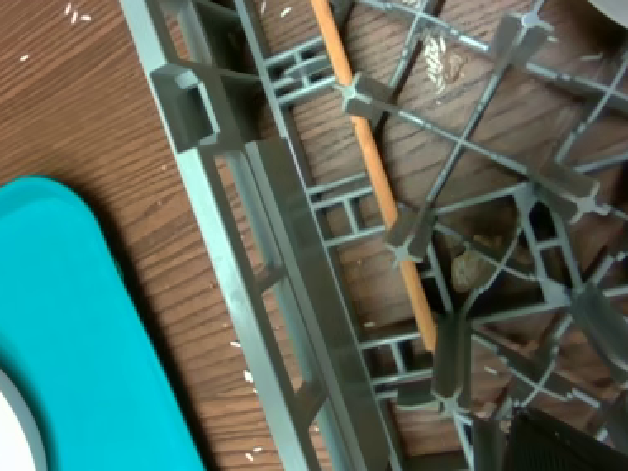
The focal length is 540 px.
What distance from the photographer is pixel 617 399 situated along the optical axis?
0.242 m

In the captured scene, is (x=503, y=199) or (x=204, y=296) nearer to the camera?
(x=503, y=199)

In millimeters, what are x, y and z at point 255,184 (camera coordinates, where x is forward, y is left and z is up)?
(216, 24, 21)

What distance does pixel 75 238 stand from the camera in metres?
0.316

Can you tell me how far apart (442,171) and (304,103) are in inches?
2.84

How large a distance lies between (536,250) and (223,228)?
0.445 feet

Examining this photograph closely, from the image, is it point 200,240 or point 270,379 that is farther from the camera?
point 200,240

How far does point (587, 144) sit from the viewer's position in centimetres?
23.5

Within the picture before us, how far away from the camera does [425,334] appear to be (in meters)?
0.241

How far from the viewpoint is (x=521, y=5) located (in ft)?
0.778

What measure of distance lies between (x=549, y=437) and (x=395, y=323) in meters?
0.183

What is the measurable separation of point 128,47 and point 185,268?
12.9 cm

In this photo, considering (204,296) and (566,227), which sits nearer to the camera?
(566,227)

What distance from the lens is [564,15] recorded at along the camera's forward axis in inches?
9.22

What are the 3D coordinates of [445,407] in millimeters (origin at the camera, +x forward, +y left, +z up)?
(179, -42, -56)

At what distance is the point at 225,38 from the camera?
241mm

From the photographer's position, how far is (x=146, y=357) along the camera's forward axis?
0.319 metres

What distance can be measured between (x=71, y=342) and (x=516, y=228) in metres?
0.269

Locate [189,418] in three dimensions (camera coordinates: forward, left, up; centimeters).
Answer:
(32.1, 7.7, -11.3)

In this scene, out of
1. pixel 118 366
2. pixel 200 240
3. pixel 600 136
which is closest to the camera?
pixel 600 136

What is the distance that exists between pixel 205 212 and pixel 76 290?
18.5 cm

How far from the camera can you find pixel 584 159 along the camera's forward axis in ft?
0.775

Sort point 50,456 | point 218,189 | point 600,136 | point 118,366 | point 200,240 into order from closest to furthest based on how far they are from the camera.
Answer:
point 218,189, point 600,136, point 200,240, point 118,366, point 50,456
